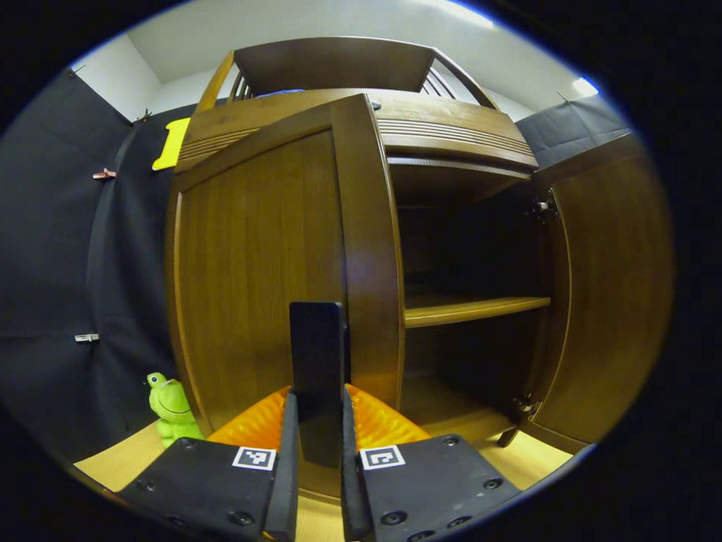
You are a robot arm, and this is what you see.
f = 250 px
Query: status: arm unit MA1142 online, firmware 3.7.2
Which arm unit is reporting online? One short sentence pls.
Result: The arm unit online is MA1142.
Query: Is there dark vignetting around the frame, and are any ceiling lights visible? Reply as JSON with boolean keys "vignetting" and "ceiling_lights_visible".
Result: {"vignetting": true, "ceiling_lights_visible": true}
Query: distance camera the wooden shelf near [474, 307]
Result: Close to 0.311 m.
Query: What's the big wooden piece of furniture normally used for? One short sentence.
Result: It's normally used for storing things behind its doors.
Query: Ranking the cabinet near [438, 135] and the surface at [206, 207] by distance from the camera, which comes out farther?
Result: The cabinet near [438, 135].
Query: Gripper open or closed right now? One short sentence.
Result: The jaws are nearly closed, with a dark upright piece between them.
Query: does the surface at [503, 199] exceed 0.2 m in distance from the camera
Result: yes
